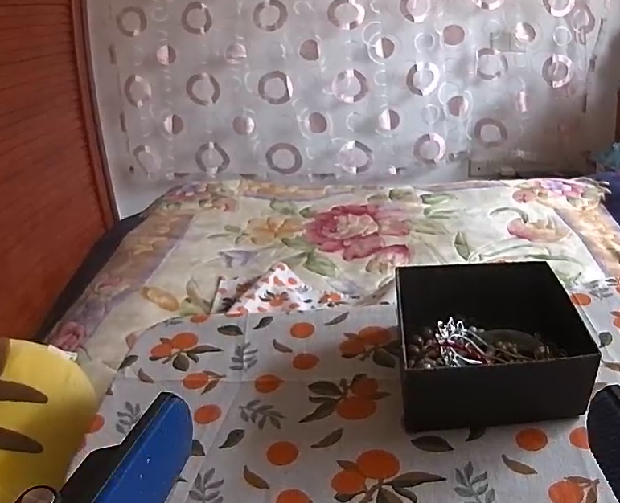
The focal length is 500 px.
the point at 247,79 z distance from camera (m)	2.07
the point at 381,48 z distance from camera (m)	1.98
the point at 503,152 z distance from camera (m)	2.12
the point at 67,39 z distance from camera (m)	1.08
